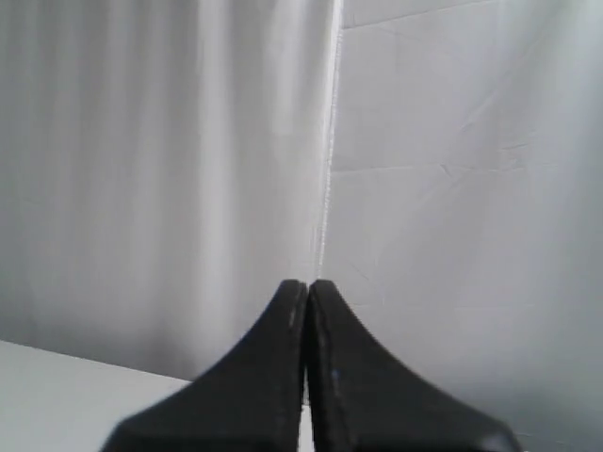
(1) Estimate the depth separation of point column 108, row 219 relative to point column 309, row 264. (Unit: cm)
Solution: about 16.2 centimetres
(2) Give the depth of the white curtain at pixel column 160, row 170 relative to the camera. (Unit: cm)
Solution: about 95.8 centimetres
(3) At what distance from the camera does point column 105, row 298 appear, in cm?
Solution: about 101.7 centimetres
